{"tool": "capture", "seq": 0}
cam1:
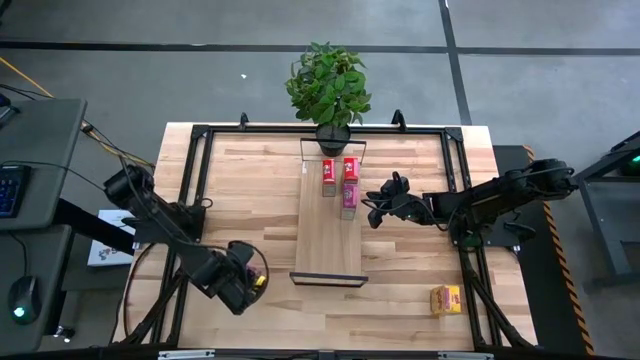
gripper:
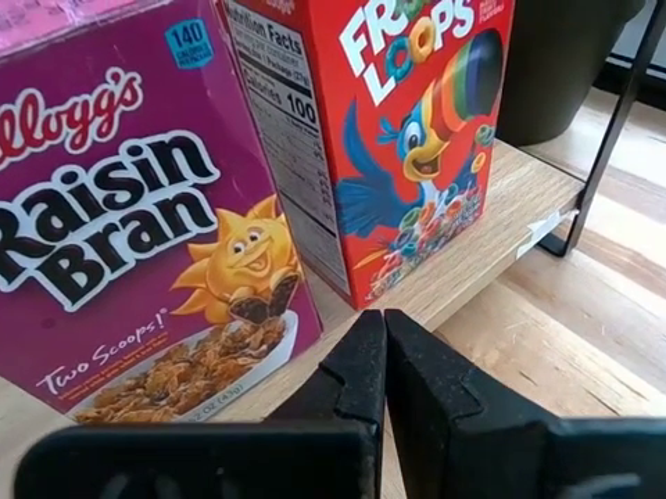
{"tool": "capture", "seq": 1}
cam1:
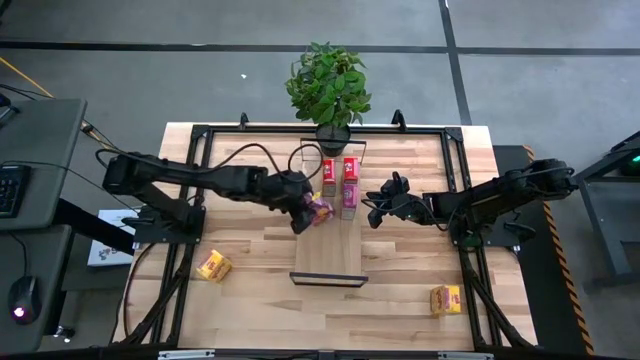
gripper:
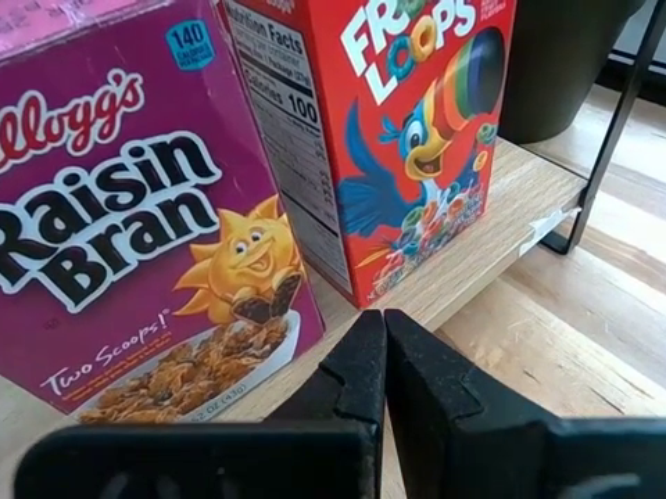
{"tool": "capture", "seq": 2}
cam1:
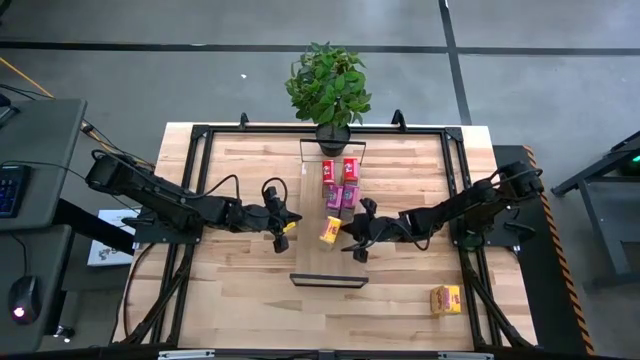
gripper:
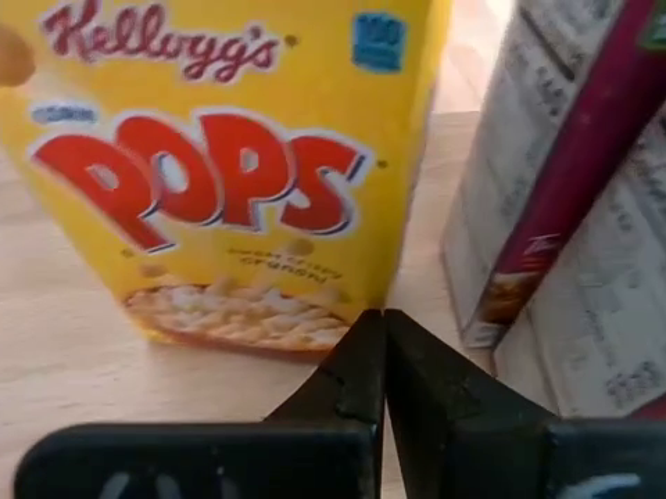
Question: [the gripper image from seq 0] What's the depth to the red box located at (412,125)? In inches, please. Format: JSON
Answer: {"result_in": 5.1}

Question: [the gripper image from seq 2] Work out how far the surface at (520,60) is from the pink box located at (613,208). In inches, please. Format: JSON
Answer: {"result_in": 1.4}

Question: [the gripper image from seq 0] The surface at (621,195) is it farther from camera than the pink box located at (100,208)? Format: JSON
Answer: {"result": true}

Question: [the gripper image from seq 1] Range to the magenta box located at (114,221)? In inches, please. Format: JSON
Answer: {"result_in": 3.6}

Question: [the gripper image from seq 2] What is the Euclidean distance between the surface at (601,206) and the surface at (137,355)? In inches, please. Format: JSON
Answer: {"result_in": 5.4}

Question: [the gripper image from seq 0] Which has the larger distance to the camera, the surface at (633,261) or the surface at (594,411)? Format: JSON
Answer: {"result": "surface at (633,261)"}

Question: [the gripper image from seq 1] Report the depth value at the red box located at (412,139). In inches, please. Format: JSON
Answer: {"result_in": 5.2}

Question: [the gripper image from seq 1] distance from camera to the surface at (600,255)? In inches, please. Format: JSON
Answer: {"result_in": 8.8}

